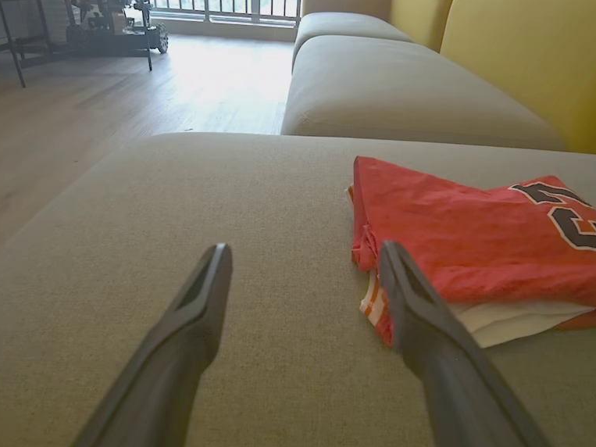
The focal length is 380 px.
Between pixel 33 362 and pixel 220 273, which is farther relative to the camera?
pixel 33 362

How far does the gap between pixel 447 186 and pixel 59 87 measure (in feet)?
7.409

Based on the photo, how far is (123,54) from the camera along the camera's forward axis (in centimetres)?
263.7

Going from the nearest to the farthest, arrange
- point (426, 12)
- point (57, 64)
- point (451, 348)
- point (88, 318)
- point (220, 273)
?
point (451, 348) < point (220, 273) < point (88, 318) < point (426, 12) < point (57, 64)

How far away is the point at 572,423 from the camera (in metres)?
0.216

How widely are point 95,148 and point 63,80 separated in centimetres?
102.1

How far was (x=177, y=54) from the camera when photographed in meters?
2.805

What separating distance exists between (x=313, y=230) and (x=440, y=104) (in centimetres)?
59.1

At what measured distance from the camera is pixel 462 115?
0.758 metres

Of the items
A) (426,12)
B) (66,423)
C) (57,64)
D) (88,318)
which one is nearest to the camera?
(66,423)

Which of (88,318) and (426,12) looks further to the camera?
(426,12)

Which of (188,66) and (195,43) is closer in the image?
(188,66)

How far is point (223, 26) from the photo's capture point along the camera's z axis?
11.835 ft

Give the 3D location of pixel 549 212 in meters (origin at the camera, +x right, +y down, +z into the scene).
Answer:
(0.197, -0.009, 0.292)

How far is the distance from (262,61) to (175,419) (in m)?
2.969

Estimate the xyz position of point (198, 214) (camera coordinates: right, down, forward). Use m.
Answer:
(-0.091, -0.008, 0.352)

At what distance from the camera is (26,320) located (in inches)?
9.99

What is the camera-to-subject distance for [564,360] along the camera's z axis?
0.242 meters

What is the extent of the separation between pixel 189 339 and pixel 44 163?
148.6cm

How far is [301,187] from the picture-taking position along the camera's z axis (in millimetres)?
396

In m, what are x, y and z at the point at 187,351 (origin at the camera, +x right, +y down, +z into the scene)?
(-0.021, 0.024, 0.072)

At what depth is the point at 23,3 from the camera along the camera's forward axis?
232.7cm

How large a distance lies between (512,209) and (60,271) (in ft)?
1.159
